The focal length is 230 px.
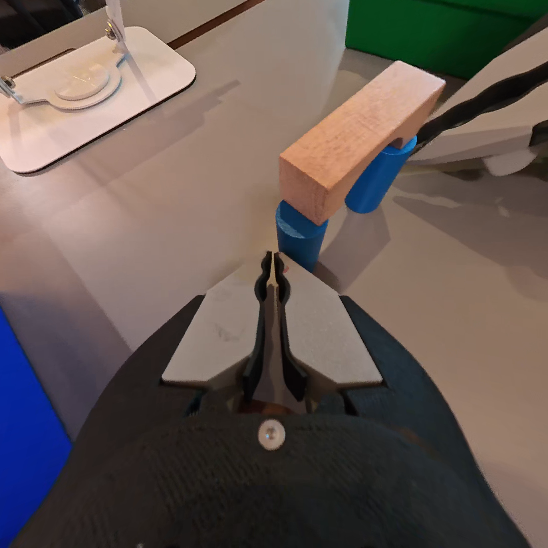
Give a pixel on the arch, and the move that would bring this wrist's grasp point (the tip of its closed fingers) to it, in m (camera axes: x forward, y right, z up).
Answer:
(360, 130), offset (-0.047, 0.040, 0.051)

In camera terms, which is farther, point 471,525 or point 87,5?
point 87,5

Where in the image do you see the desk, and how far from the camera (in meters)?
[178, 207], 0.206 meters

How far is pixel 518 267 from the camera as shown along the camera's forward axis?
0.170 m

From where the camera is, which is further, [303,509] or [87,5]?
[87,5]

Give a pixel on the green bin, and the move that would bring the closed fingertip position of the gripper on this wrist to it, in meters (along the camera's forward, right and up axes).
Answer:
(444, 36), offset (0.072, 0.168, 0.219)

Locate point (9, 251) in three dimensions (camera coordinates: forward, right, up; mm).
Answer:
(199, -228, 19)

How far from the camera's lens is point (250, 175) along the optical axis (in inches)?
8.47

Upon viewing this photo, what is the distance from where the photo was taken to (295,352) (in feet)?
0.237

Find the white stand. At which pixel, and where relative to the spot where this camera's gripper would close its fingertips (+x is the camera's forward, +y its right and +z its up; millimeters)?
(89, 89), offset (102, -204, 190)

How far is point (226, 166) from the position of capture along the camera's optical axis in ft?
0.723

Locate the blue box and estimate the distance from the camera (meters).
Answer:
(26, 415), 0.133 meters

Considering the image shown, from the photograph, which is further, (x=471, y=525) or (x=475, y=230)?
(x=475, y=230)

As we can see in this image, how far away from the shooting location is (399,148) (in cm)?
13.7

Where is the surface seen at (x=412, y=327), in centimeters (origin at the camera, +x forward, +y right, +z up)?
(15.9, 9.6, -3.7)

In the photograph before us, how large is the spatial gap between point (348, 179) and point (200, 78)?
278 millimetres

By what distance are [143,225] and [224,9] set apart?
1.155 feet

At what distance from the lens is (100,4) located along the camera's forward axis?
1.491 metres

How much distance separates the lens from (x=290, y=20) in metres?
0.305

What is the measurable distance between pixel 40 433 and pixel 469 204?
33.7cm

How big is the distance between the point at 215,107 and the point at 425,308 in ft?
0.930

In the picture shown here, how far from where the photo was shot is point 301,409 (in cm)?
14.6
